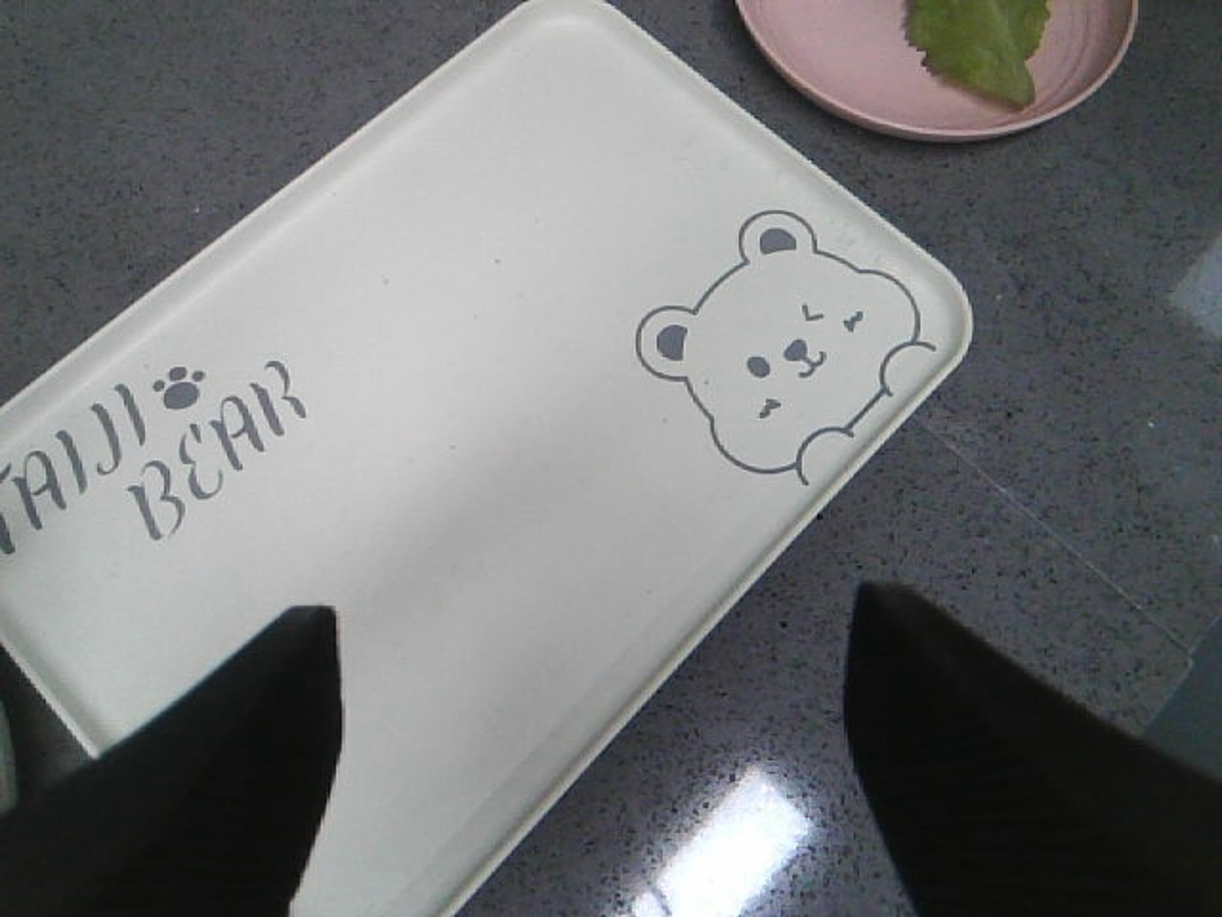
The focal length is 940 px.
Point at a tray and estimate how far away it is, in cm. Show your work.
Pixel: (506, 392)
Opposite edges: (222, 238), (680, 659)
Size in pixels = sqrt((680 - 222)^2 + (659 - 238)^2) = 622 px
Real size: about 26.7 cm
Depth = focal length * real size / size in pixels = 940 * 26.7 / 622 = 40.4 cm
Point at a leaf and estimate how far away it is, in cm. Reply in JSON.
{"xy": [978, 42], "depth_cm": 46.0}
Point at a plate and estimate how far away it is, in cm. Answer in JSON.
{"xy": [846, 52], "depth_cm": 46.4}
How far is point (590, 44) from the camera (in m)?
0.464
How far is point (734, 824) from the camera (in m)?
0.353
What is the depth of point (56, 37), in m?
0.473
